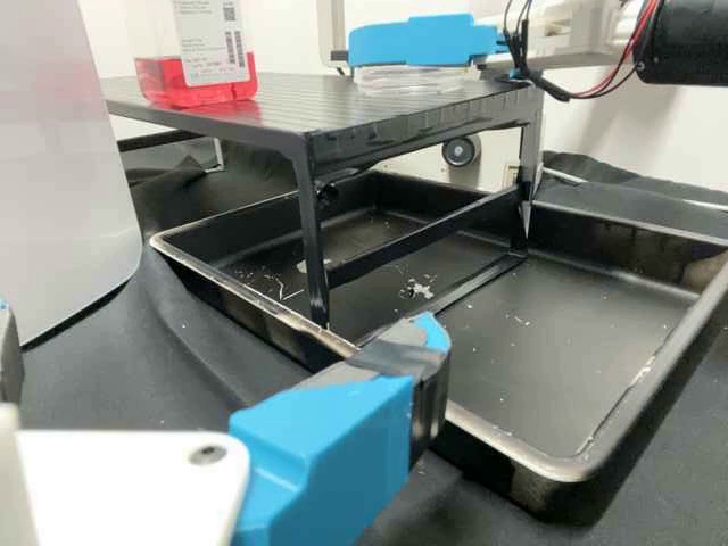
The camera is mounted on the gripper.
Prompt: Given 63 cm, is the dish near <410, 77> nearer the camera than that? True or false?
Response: True

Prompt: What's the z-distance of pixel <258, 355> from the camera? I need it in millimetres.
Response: Approximately 352 mm

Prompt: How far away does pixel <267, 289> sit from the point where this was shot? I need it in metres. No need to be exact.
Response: Approximately 0.44 m

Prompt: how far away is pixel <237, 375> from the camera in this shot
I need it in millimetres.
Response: Approximately 307 mm

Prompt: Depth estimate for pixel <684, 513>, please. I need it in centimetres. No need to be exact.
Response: Approximately 23 cm

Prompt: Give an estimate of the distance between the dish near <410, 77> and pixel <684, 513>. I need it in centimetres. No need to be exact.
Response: Approximately 31 cm

